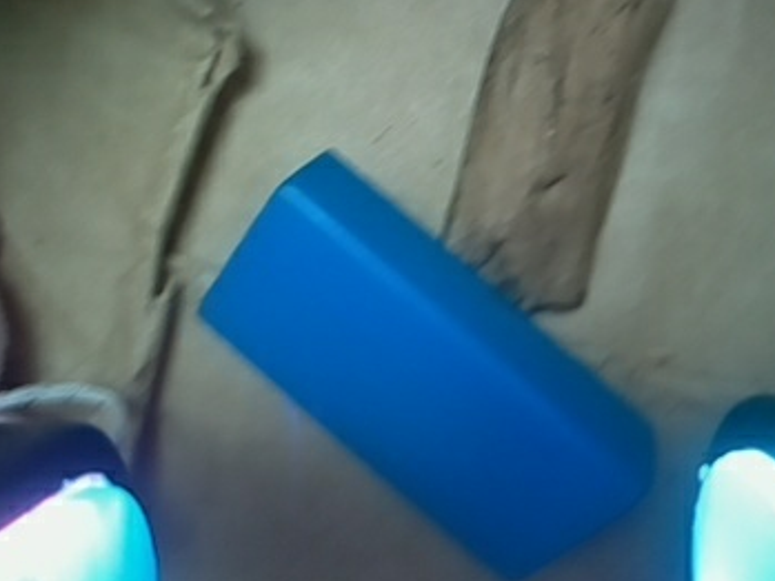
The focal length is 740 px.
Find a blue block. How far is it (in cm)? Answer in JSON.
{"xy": [340, 298], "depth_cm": 9.5}
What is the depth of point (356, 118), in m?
0.117
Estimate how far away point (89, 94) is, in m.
0.120
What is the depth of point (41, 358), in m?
0.118
